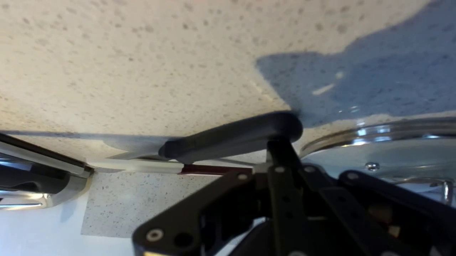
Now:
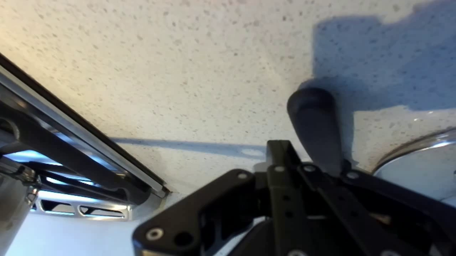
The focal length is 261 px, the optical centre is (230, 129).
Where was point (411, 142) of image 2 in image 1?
[331, 135]
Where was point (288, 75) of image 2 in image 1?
[204, 82]
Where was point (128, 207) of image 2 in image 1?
[44, 195]
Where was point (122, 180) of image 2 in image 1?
[28, 173]
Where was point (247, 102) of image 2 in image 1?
[161, 103]
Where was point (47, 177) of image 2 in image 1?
out of view
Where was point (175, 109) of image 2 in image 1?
[72, 107]
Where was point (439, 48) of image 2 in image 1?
[362, 67]
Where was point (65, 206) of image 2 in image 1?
out of view
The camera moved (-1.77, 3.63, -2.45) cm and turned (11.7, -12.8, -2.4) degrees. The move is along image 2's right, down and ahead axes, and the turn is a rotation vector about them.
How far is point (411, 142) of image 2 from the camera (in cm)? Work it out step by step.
Same point in image 1: (331, 135)
Lens distortion: small
With the camera's turn undone = (331, 135) rotated by (-11.7, 12.8, 2.4) degrees = (409, 200)
Disparity in y = 200 − 142 = 58 px
Pixels from centre = 200 − 129 = 71 px
Depth = (focal length × move down − pixels from centre × move ahead) ÷ disparity = (261 × 3.63 − 71 × (-2.45)) ÷ 58 = (947.43 − (-173.95)) ÷ 58 = 1121.38 ÷ 58 = 19.3 cm
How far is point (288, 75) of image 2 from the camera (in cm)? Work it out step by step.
Same point in image 1: (204, 82)
Lens distortion: small
With the camera's turn undone = (204, 82) rotated by (-11.7, 12.8, 2.4) degrees = (264, 136)
Disparity in y = 136 − 75 = 61 px
Pixels from centre = 136 − 129 = 7 px
Depth = (focal length × move down − pixels from centre × move ahead) ÷ disparity = (261 × 3.63 − 7 × (-2.45)) ÷ 61 = (947.43 − (-17.15)) ÷ 61 = 964.58 ÷ 61 = 15.8 cm
